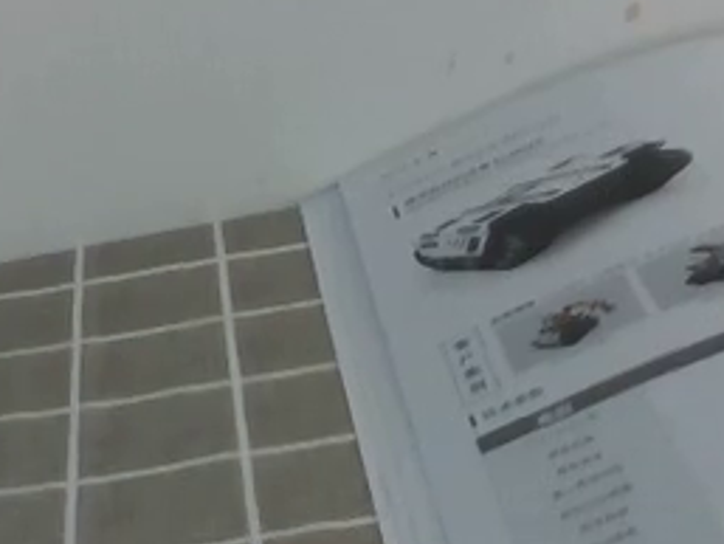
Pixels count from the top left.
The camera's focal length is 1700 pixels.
pixel (x=370, y=449) distance from viewpoint: 0.47 metres
point-to-point distance pixel (x=238, y=159)–pixel (x=285, y=88): 0.03 metres
spatial distance pixel (x=12, y=85) to pixel (x=356, y=83): 0.11 metres
est. distance pixel (x=677, y=373) to pixel (x=359, y=88): 0.17 metres
larger camera distance pixel (x=677, y=373) or pixel (x=285, y=88): pixel (x=285, y=88)
estimated depth of pixel (x=12, y=85): 0.54 metres
